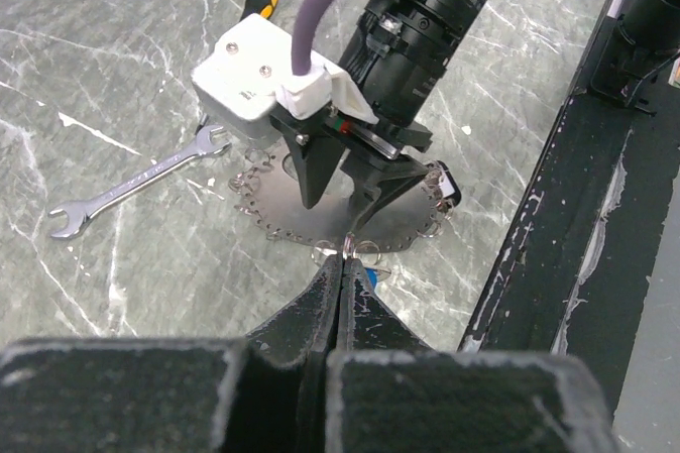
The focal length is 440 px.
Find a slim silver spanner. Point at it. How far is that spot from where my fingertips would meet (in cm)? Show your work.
Where the fingertips would meet: pixel (346, 264), depth ≈ 14.9 cm
Slim silver spanner: pixel (81, 211), depth ≈ 37.6 cm
Ahead = object depth - fingertip depth = 37.6 - 14.9 = 22.7 cm
Right of the fingertips ≈ -24.0 cm
Down from the fingertips ≈ -1.9 cm
Straight-line distance = √(ahead² + right² + down²) = √(22.7² + (-24.0)² + (-1.9)²) = 33.1 cm
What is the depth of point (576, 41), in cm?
46.8
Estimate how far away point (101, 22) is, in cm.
46.9
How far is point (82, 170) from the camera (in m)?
0.40
